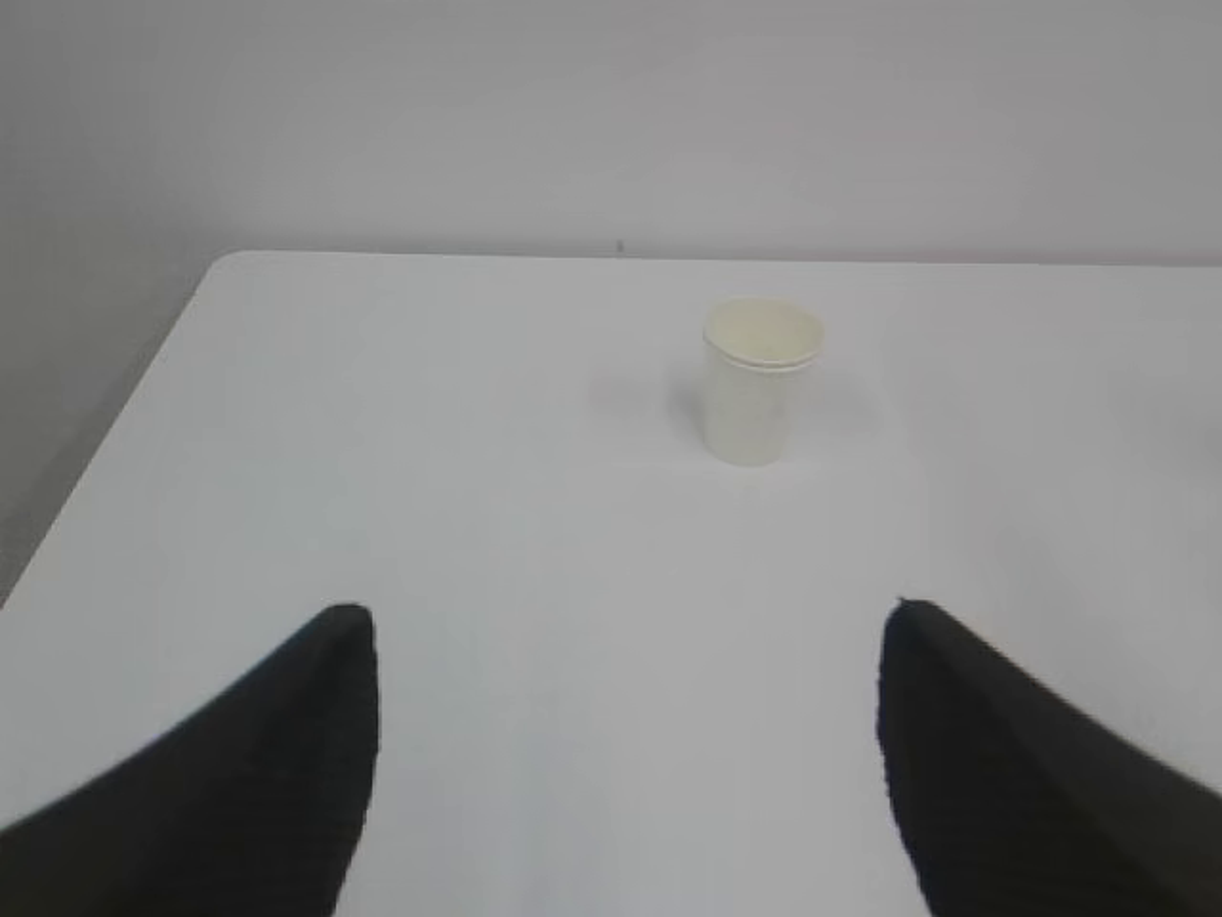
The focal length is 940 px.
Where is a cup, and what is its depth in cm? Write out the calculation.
Position in the image: (760, 342)
Edge pixels: (759, 465), (764, 299)
Apparent span = √((764 − 759)² + (465 − 299)²) = 166 px
Actual span ≈ 10.3 cm
Distance from the camera = focal length × actual span ÷ apparent span = 940 × 10.3 ÷ 166 = 58.3 cm
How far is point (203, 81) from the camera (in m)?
0.69
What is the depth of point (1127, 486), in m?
0.58
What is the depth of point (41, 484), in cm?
93.3
